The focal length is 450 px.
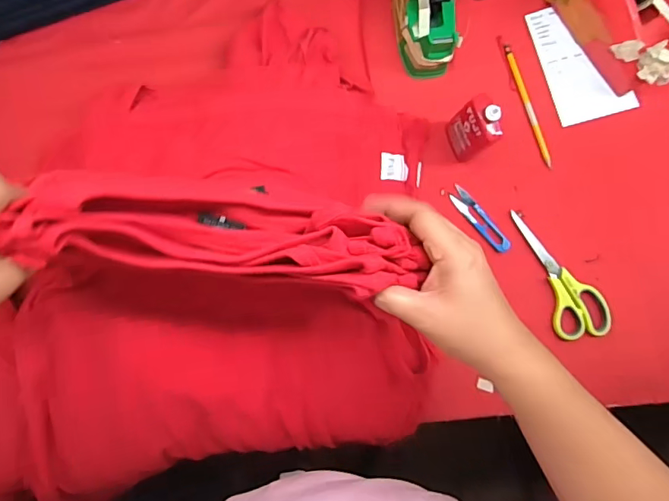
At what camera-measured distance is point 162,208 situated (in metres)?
0.358

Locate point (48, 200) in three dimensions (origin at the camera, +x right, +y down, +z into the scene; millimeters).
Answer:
(-205, -36, 307)

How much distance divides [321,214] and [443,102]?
0.358 m

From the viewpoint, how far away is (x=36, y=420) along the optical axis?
48.5cm

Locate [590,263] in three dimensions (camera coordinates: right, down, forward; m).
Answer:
(0.334, 0.015, 0.639)

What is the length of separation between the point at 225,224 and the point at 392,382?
10.85 inches

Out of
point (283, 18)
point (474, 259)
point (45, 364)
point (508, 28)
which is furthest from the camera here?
point (508, 28)

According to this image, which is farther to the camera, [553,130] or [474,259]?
[553,130]

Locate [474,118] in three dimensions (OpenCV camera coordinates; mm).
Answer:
(160, -153, 540)

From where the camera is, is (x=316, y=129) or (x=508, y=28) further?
(x=508, y=28)

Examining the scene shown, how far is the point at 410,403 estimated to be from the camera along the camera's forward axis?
543 mm

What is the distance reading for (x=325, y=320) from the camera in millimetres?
503

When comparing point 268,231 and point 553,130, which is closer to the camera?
point 268,231

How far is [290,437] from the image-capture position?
0.547 metres

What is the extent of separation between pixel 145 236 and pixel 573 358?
547 millimetres

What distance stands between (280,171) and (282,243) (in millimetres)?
174

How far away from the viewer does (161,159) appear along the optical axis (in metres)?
0.502

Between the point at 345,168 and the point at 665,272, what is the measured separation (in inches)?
17.95

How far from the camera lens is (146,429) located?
0.510 metres

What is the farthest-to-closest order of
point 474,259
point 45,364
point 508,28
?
point 508,28
point 45,364
point 474,259

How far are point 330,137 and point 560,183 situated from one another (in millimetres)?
327

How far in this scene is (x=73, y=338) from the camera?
0.465m

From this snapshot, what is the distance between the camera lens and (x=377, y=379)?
1.715 ft
